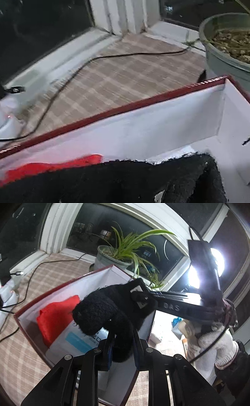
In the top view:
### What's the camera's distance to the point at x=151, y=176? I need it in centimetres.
Approx. 12.2 centimetres

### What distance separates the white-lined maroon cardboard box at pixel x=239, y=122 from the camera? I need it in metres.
Approx. 0.214 metres

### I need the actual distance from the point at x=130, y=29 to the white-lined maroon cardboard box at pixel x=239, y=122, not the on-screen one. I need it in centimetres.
Approx. 37.7 centimetres

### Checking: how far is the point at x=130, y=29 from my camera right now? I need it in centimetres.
Approx. 52.1 centimetres

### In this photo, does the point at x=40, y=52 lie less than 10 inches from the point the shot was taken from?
No

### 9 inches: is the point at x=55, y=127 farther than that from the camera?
Yes

